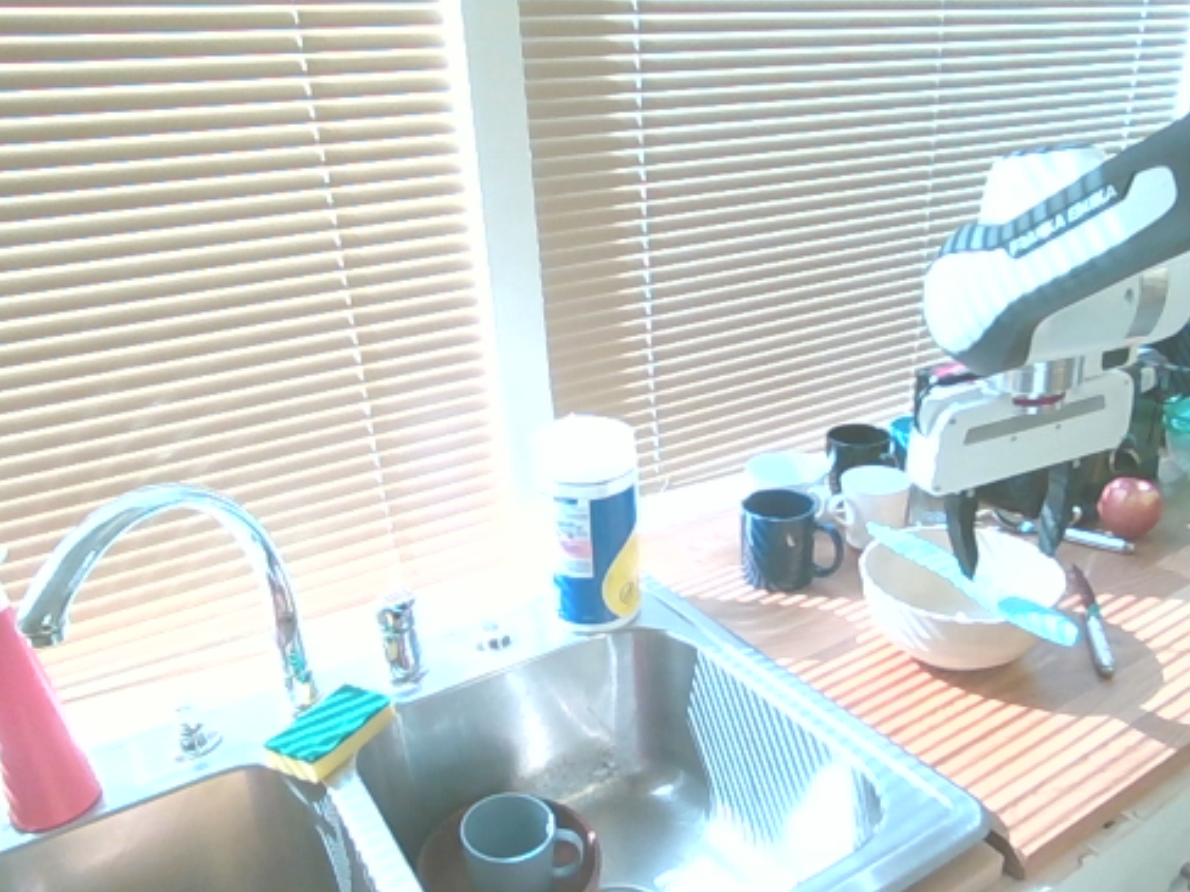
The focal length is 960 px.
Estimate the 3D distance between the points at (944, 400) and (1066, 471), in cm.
15.0
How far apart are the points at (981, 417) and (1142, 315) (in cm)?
15.7
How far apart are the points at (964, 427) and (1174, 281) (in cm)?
18.5
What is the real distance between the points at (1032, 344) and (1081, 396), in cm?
20.4
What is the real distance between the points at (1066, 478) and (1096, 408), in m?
0.06
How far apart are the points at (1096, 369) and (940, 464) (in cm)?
14.0
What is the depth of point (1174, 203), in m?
0.47
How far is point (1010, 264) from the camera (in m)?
0.57
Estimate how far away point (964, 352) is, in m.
0.62
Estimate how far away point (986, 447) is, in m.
0.77
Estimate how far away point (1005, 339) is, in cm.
59.7
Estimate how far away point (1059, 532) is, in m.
0.84
